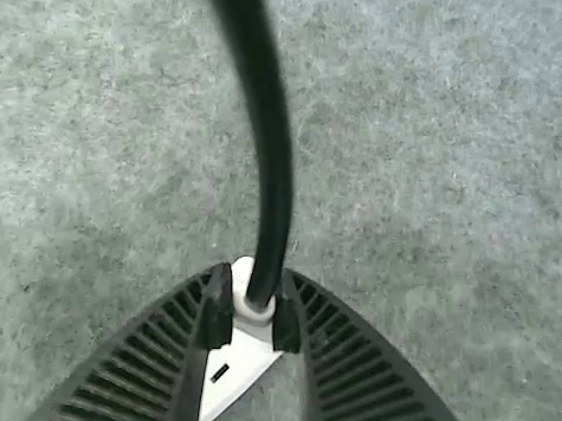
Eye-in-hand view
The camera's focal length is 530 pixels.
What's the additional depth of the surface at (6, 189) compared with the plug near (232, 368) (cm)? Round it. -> 4 cm
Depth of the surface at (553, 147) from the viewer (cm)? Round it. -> 18 cm
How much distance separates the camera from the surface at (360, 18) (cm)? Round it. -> 20 cm
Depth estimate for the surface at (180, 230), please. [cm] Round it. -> 19 cm
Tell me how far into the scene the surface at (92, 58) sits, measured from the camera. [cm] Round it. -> 21 cm
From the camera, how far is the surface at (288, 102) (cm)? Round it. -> 20 cm
